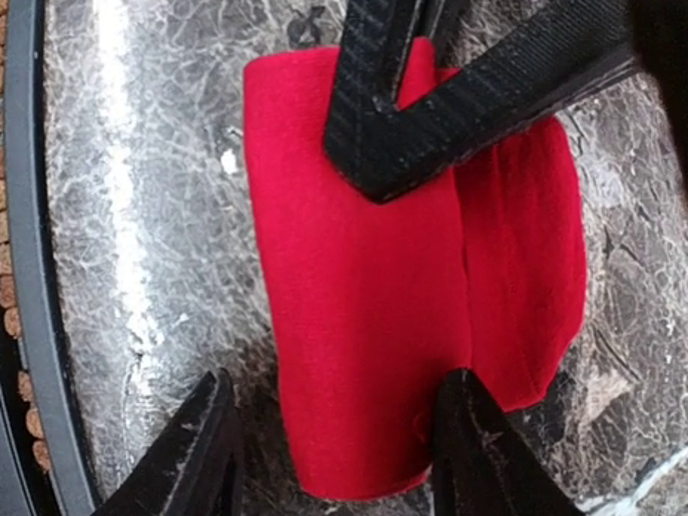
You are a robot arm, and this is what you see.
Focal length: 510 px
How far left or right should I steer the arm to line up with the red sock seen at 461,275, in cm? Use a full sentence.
Measured left/right from the fingertips, the red sock seen at 461,275 sits 2.2cm to the right.
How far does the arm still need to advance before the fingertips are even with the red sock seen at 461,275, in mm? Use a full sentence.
Depth-wise, along the approach, the red sock seen at 461,275 lies in front of the fingers by 19mm.
